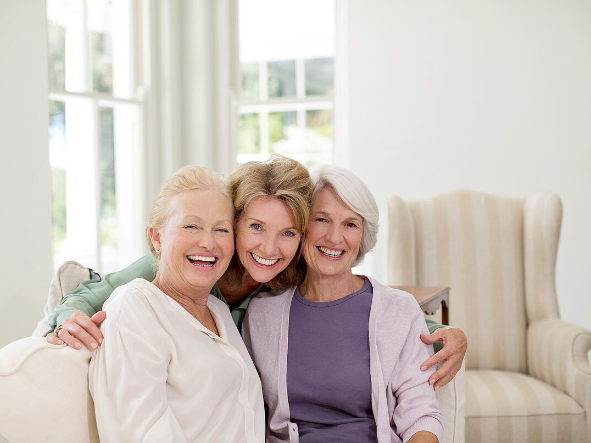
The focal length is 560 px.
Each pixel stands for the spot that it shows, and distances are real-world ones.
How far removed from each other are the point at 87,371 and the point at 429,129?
3061 millimetres

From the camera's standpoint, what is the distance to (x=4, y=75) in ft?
8.56

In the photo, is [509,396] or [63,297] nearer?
[63,297]

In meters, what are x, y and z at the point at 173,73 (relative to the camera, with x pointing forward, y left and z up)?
(4.17, 0.91, 1.10)

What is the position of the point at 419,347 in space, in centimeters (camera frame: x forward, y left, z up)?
(164, -36, -37)

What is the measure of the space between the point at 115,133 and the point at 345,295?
2693 mm

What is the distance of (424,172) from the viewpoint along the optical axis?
153 inches

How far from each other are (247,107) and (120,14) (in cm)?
111

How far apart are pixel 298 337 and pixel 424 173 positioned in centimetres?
244

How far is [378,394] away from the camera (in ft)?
5.20

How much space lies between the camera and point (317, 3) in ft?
13.8

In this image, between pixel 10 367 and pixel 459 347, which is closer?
pixel 10 367

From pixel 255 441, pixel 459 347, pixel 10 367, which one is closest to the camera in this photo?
pixel 10 367

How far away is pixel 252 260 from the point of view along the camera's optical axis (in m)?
1.63

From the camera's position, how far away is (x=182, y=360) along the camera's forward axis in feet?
4.42

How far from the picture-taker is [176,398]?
1323 millimetres

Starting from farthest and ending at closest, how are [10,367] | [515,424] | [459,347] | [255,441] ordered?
[515,424] > [459,347] > [255,441] > [10,367]

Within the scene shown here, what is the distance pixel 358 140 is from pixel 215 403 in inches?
114

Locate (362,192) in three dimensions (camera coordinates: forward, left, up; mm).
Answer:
(1691, -203, 86)

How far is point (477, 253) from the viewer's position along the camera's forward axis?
3.00m

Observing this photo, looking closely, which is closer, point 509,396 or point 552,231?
point 509,396

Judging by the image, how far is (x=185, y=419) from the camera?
132cm

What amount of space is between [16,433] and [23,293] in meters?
1.73
